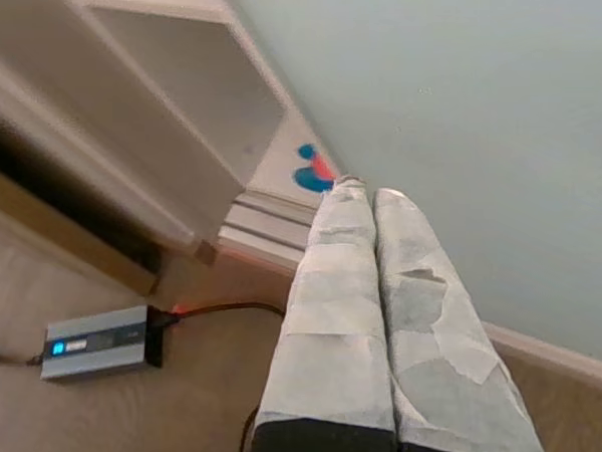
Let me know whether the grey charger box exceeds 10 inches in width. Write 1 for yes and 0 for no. 0
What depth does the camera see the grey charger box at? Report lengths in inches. 45.2 inches
